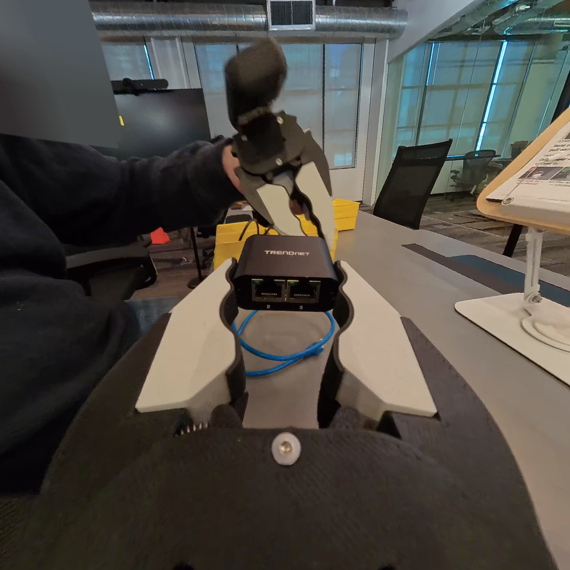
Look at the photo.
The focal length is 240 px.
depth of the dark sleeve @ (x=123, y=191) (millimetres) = 372
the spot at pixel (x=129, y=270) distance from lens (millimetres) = 1193
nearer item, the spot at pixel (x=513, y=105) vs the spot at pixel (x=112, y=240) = spot at pixel (x=112, y=240)
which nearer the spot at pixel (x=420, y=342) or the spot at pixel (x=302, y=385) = spot at pixel (x=420, y=342)
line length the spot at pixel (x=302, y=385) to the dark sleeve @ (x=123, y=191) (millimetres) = 391
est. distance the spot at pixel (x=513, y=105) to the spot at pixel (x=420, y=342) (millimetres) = 7445
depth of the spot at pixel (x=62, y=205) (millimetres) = 334
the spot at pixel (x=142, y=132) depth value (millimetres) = 3167
